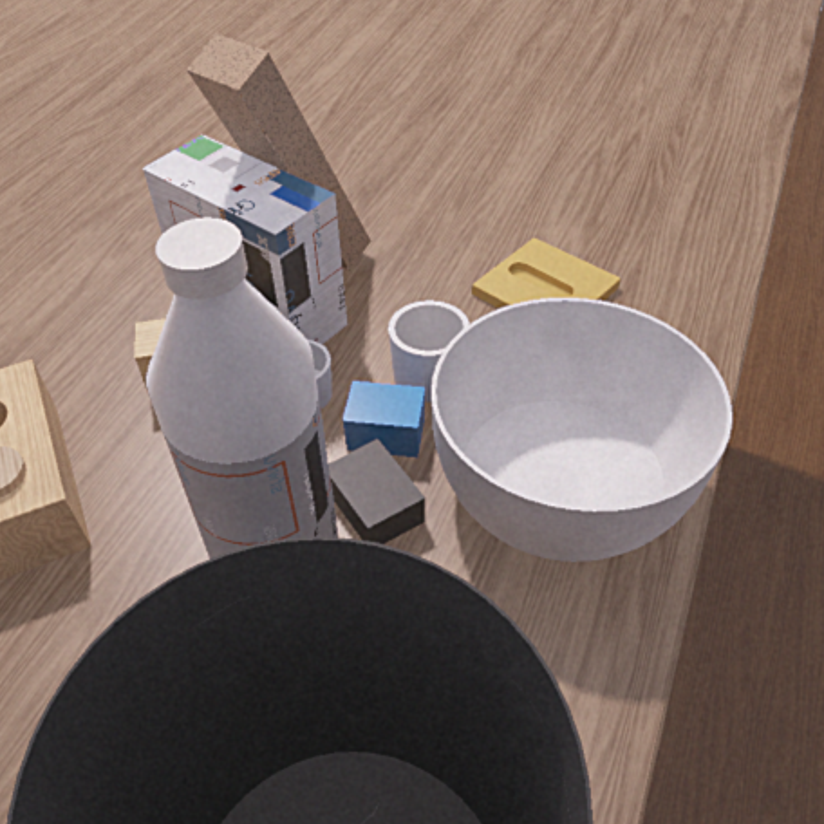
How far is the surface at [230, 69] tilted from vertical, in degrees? 66
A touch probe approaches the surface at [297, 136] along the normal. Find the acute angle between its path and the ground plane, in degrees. 0
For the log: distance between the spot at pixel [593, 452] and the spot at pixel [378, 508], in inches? 5.2
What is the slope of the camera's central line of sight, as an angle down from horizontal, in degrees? 48
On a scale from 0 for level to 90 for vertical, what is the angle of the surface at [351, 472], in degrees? 0
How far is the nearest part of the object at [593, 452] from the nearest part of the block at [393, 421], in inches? 0.5
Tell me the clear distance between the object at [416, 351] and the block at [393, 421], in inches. 0.5
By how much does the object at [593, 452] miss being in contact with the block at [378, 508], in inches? 0.6
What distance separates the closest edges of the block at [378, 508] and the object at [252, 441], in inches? 0.4
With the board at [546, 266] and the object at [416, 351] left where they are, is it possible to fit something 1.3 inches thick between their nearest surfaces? Yes
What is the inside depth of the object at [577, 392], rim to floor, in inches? 2.6
